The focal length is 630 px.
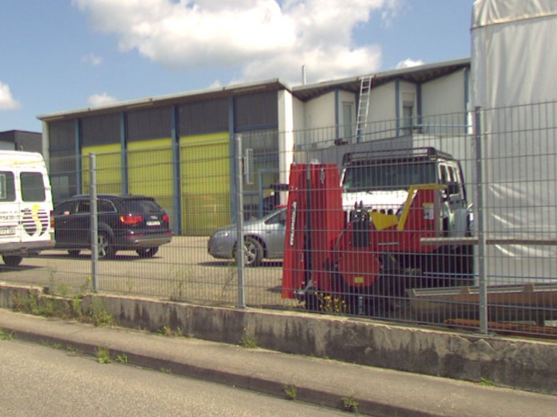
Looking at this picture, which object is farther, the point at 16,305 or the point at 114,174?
the point at 114,174

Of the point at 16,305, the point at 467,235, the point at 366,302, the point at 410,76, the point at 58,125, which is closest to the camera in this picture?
the point at 467,235

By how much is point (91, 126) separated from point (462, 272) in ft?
92.2

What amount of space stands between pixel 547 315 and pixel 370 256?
1.71 m

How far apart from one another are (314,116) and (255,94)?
2.71 meters

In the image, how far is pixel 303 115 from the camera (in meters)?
28.0

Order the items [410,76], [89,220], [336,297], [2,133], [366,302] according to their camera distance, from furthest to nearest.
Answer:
[2,133] > [410,76] > [89,220] > [336,297] > [366,302]

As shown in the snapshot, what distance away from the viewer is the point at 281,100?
26399 millimetres

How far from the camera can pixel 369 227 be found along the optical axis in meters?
6.99

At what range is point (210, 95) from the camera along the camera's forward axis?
2742 cm

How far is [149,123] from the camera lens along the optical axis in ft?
97.5

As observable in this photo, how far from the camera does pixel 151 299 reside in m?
7.69

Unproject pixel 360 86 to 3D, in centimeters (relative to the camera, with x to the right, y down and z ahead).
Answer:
(317, -479, 2616)

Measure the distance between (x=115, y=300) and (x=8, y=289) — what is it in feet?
8.08

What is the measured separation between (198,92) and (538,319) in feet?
75.5

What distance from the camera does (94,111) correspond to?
30.2 m

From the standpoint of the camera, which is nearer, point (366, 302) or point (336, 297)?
point (366, 302)

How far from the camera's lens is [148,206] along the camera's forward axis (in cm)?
779

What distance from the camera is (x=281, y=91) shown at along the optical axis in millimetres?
26415

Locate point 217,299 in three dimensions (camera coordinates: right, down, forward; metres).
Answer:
(-0.74, 1.06, 7.55)

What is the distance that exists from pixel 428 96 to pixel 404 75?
1.25 m

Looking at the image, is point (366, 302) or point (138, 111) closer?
point (366, 302)

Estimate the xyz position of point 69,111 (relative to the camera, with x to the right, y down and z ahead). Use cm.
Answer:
(-1082, -489, 3127)
